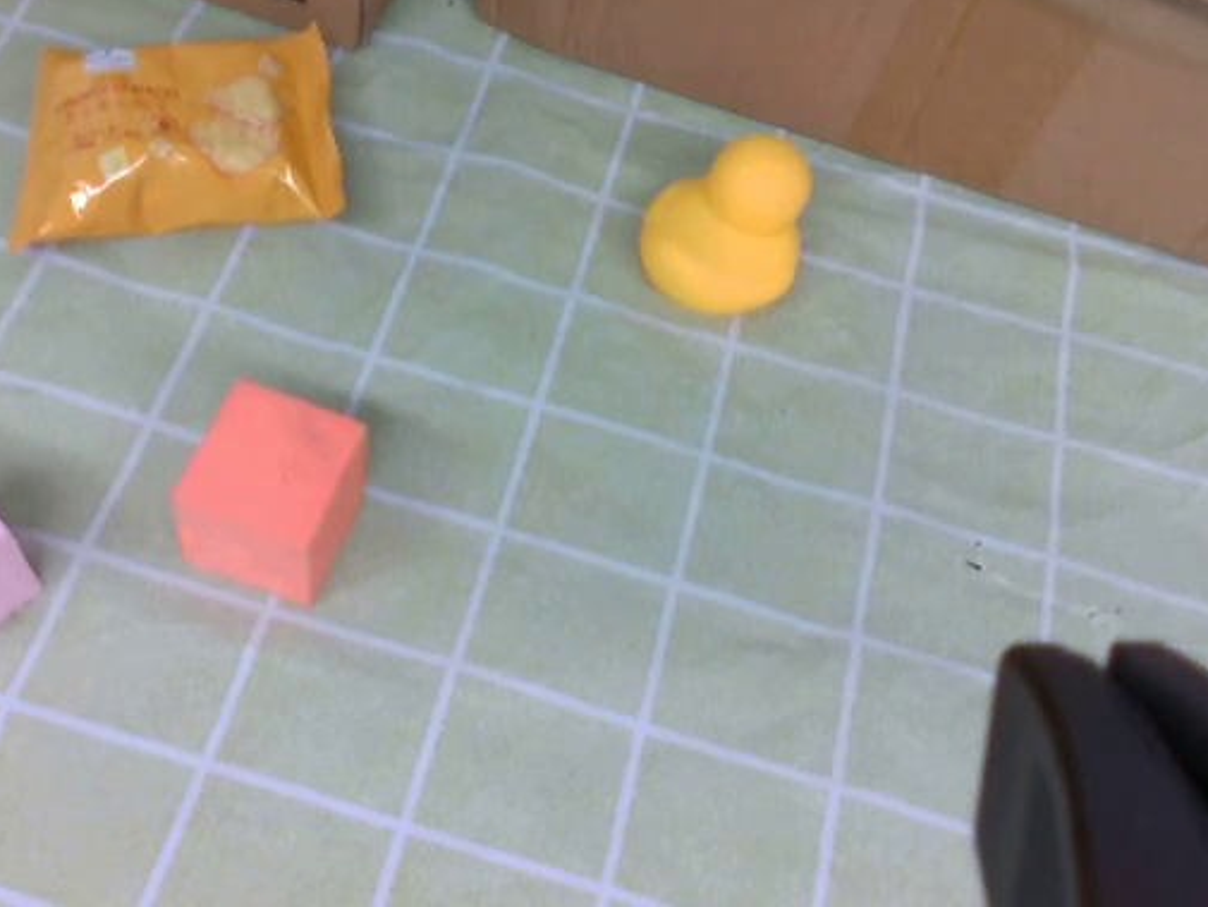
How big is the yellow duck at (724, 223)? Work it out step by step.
Real size ≈ 5.0 cm
Edge pixels: (709, 314), (738, 140)
Apparent size = √((738 - 709)² + (314 - 140)²) = 176 px
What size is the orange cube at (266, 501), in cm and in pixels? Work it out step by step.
Real size ≈ 4.7 cm
Edge pixels: (237, 581), (303, 404)
Apparent size = √((303 - 237)² + (581 - 404)²) = 189 px
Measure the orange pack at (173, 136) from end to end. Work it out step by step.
Real size ≈ 8.3 cm
Edge pixels: (30, 150), (328, 121)
Apparent size = √((328 - 30)² + (150 - 121)²) = 299 px
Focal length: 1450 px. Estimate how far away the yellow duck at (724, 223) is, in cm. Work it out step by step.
Depth = focal length · real size / apparent size = 1450 · 5.0 / 176 = 41.2 cm
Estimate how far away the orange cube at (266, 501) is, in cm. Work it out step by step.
Depth = focal length · real size / apparent size = 1450 · 4.7 / 189 = 36.1 cm
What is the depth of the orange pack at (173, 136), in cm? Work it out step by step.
Depth = focal length · real size / apparent size = 1450 · 8.3 / 299 = 40.3 cm
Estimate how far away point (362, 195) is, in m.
0.434
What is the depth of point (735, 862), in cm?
33.8
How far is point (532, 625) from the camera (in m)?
0.364
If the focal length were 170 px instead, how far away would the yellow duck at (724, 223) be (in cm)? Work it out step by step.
Depth = focal length · real size / apparent size = 170 · 5.0 / 176 = 4.8 cm
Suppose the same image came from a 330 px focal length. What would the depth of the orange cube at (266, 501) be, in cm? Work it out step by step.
Depth = focal length · real size / apparent size = 330 · 4.7 / 189 = 8.2 cm
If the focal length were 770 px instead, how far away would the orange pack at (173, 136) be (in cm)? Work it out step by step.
Depth = focal length · real size / apparent size = 770 · 8.3 / 299 = 21.4 cm
